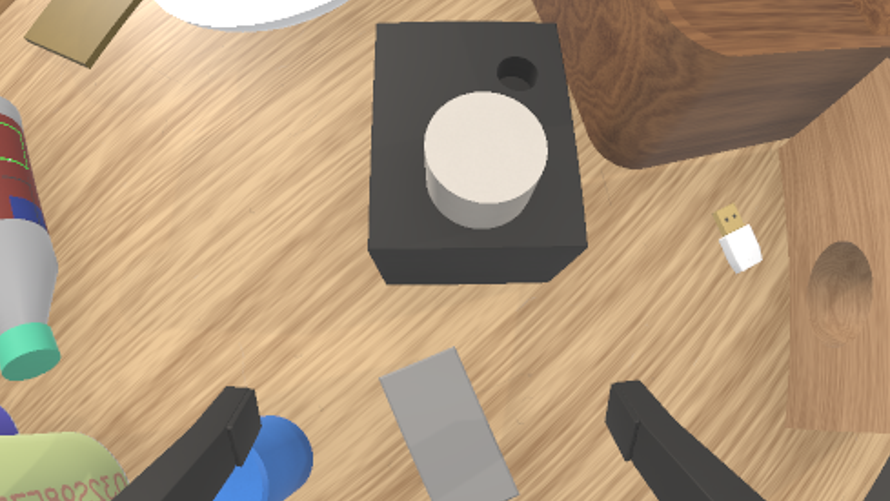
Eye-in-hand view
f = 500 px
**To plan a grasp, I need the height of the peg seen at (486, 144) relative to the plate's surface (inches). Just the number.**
0.9

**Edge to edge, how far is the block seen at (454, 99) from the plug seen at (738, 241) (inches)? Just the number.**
3.2

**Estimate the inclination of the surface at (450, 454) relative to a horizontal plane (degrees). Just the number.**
0

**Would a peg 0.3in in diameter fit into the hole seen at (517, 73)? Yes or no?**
Yes

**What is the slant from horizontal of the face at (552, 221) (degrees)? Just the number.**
0

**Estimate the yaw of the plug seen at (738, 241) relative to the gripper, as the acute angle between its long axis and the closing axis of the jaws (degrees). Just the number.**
71

